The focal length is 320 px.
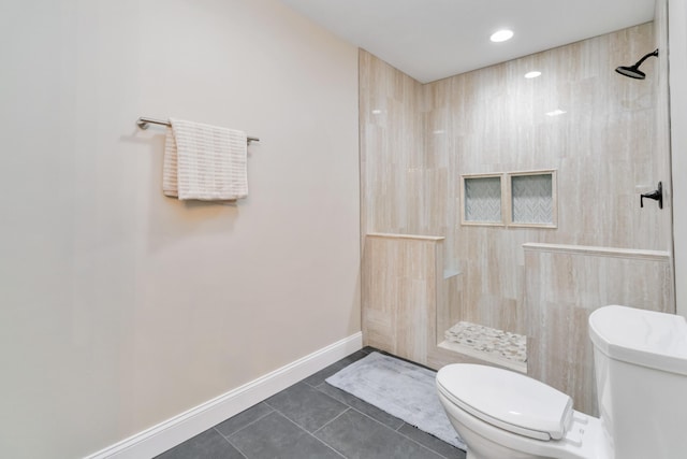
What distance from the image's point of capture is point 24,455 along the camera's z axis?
122cm

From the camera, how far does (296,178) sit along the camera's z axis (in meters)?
2.17

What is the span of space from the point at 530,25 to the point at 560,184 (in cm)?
124

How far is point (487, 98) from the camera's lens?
2.98 m

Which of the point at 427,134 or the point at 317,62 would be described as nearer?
the point at 317,62

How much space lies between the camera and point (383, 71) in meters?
2.90

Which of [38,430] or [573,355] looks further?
[573,355]

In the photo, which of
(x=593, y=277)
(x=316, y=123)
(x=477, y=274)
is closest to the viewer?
(x=593, y=277)

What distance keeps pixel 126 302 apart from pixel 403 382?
1713mm

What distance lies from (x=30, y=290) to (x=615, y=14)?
365 centimetres

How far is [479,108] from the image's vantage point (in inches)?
119

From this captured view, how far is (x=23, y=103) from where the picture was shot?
3.96ft

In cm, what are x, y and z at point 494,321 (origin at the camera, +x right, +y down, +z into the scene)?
(142, 87, 297)

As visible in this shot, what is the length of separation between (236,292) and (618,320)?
1765mm

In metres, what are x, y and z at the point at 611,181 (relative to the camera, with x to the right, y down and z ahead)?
(2.03, -0.37, 2.40)

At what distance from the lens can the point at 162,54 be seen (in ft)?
5.07

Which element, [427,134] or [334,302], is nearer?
[334,302]

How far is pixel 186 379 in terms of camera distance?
1647mm

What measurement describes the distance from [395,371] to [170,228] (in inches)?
69.5

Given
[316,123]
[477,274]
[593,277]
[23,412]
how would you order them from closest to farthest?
[23,412] < [593,277] < [316,123] < [477,274]

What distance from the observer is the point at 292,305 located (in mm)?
2156

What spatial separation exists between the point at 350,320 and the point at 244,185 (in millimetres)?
1435

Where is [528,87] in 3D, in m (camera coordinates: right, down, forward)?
(1.61, -1.24, 2.76)
